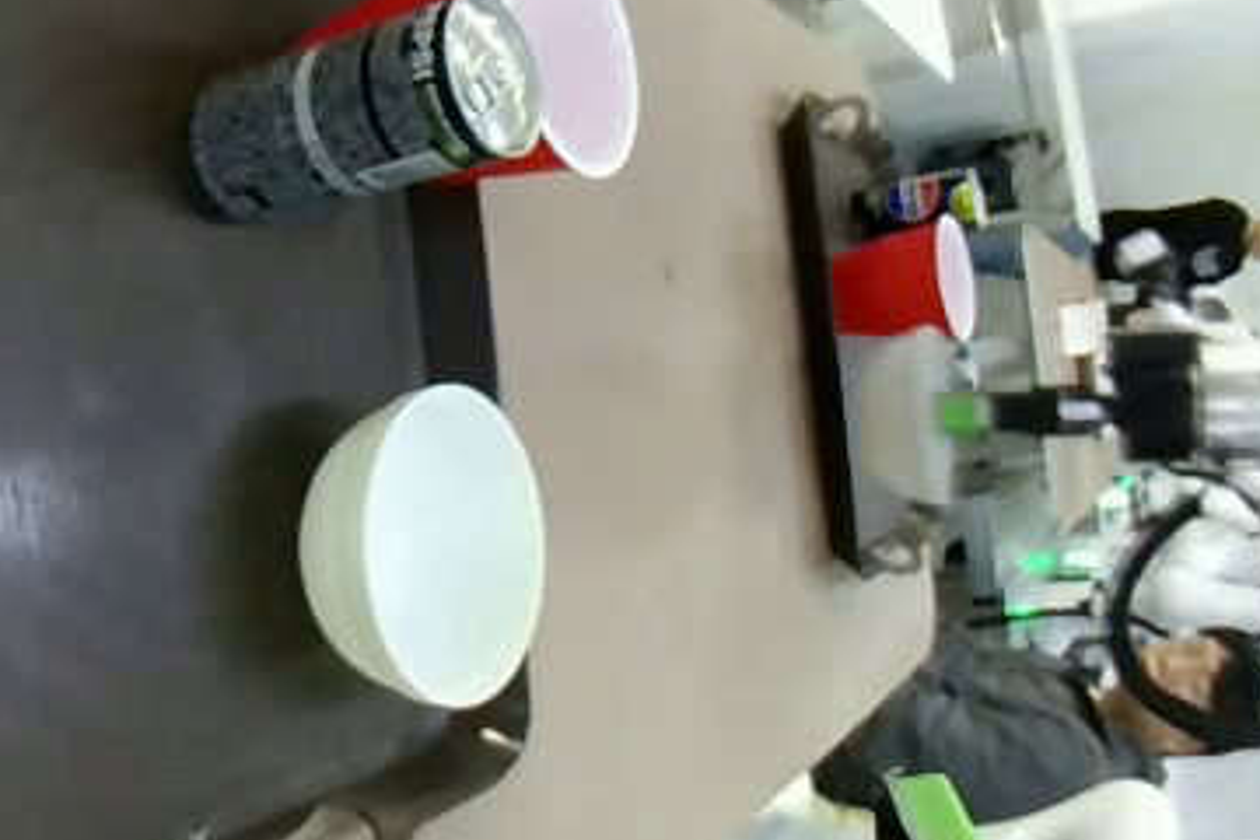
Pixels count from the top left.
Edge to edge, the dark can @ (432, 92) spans 5.0 centimeters.
